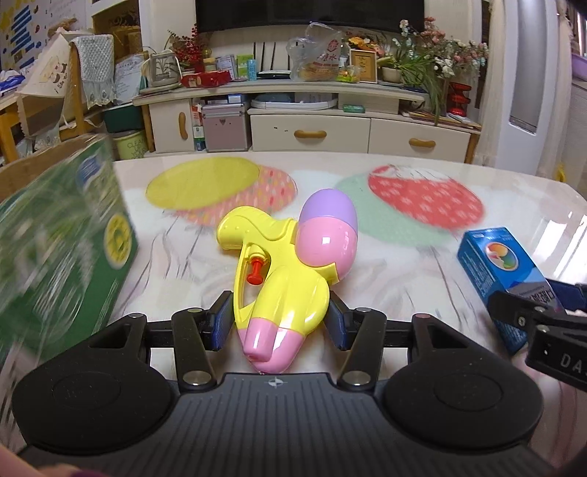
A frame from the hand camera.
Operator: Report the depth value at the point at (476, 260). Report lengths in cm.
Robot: 14.7 centimetres
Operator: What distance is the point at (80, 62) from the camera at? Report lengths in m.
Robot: 0.808 metres
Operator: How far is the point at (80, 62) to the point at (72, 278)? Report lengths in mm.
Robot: 1352 millimetres
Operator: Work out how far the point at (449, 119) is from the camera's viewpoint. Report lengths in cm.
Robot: 110.3 centimetres
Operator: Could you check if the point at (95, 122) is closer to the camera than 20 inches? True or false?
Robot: False
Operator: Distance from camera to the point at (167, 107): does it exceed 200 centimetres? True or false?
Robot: False
